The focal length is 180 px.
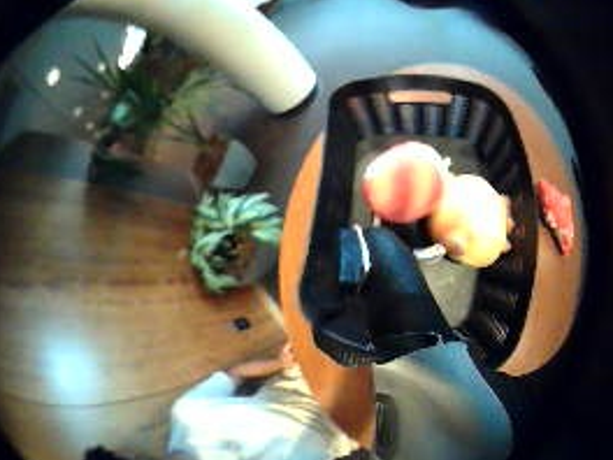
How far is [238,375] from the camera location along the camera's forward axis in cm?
56.4

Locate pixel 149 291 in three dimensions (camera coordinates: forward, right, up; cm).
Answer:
(63.6, -74.8, -33.0)

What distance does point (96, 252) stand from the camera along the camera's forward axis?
50.6 centimetres

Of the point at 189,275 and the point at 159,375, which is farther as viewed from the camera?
the point at 189,275

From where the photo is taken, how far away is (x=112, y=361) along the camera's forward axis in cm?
28.3

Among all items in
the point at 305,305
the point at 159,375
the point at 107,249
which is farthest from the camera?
the point at 107,249

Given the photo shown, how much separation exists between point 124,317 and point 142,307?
0.349 feet

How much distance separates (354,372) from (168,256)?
45.42 inches

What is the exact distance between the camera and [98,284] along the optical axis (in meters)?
0.424

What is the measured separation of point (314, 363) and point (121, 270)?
97.8 centimetres

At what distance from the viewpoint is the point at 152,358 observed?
0.419 meters

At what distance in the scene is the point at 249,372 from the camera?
1.910ft

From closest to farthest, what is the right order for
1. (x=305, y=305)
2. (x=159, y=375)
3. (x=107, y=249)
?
(x=305, y=305) → (x=159, y=375) → (x=107, y=249)

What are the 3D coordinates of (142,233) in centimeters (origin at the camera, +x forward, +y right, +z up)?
(87.8, -108.7, -3.2)

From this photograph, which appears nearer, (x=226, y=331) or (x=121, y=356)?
(x=121, y=356)

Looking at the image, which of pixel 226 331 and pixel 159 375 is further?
pixel 226 331

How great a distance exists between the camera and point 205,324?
747 millimetres

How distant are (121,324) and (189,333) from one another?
31.4 cm

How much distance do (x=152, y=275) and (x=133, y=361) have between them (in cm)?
50.4

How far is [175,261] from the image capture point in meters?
0.929

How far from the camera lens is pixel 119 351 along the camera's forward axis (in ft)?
1.083

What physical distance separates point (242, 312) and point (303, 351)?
2.570 feet

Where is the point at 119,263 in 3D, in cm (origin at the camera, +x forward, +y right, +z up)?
(59.3, -95.3, -19.9)
